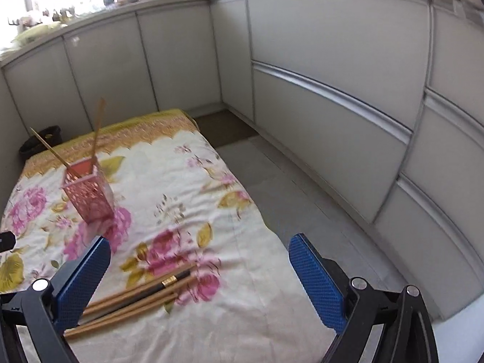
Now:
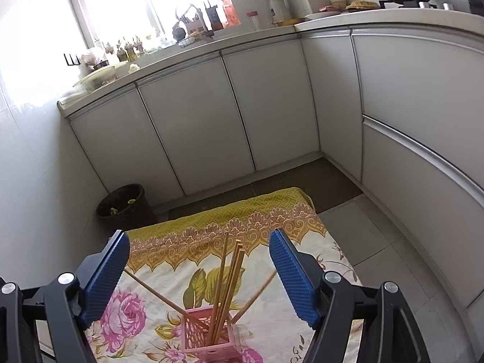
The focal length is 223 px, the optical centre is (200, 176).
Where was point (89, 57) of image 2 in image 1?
[27, 19]
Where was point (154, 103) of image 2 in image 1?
[75, 54]
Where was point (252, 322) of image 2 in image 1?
[125, 189]
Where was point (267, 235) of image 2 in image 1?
[147, 136]
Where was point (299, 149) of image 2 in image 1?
[201, 99]
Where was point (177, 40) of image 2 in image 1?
[106, 6]
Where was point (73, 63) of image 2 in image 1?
[13, 23]
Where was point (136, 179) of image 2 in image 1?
[55, 122]
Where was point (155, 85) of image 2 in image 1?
[78, 38]
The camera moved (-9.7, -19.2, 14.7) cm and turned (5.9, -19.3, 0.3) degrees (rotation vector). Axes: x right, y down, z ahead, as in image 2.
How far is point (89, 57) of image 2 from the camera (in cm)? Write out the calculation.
Match in image 1: (27, 19)
Lens distortion: too large to triangulate
Estimated depth: about 124.2 cm
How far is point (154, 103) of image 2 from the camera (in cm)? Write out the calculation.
Match in image 1: (75, 54)
Lens distortion: too large to triangulate
Estimated depth: about 95.9 cm
